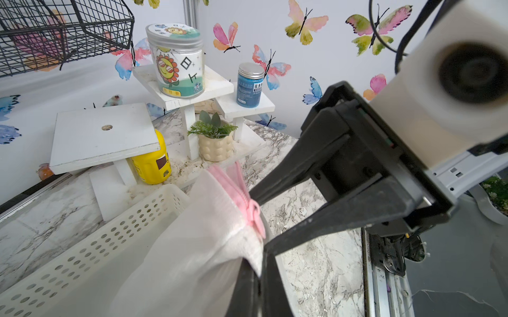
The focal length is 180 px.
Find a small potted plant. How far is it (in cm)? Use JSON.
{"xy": [214, 130], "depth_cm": 45.9}
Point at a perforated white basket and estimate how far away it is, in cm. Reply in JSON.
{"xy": [90, 270], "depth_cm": 30.3}
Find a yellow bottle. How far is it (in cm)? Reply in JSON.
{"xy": [152, 165], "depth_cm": 39.3}
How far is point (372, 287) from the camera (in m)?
0.382
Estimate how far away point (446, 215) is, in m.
0.100
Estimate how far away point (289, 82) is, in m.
0.648
